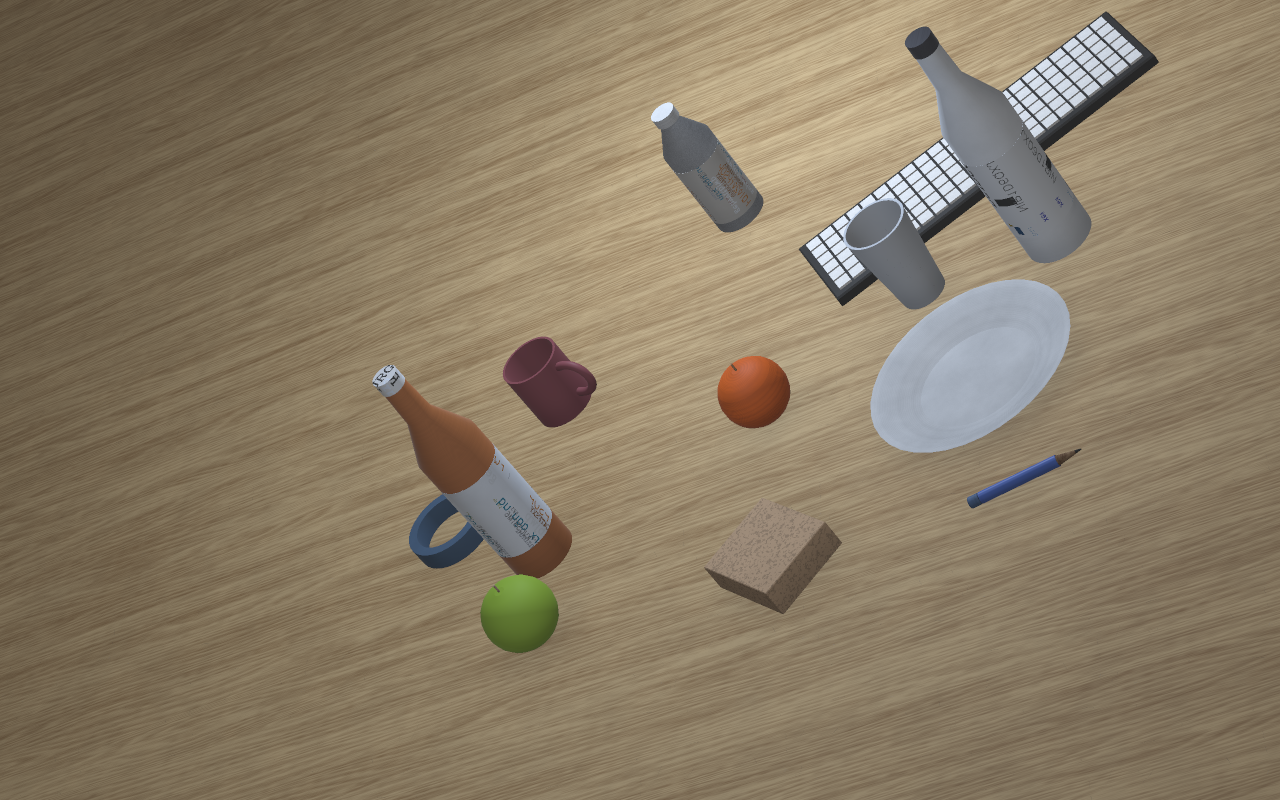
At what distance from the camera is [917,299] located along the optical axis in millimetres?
3724

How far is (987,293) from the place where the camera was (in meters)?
3.652

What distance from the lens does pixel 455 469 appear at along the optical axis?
12.128 ft

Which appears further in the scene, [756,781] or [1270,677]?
[756,781]

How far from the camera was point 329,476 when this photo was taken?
4180 mm

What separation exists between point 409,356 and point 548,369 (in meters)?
0.377

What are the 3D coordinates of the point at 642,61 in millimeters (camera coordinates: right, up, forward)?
(3, 430, 4423)

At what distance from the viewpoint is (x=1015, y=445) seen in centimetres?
348.9

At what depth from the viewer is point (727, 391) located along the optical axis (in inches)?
146.21

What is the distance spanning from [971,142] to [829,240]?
364 millimetres

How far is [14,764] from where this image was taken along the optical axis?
13.602ft

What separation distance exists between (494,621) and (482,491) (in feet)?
0.473

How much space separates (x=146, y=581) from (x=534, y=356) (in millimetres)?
612

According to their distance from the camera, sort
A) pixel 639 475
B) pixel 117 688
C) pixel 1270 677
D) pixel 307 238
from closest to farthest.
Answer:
pixel 1270 677 < pixel 639 475 < pixel 117 688 < pixel 307 238

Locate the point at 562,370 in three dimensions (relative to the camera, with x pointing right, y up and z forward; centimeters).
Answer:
(-8.8, 3.3, 394.4)

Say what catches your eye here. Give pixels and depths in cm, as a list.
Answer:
- plate (970, 366): 361.0 cm

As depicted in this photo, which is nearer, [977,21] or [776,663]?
[776,663]

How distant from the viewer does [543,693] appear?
3654 millimetres
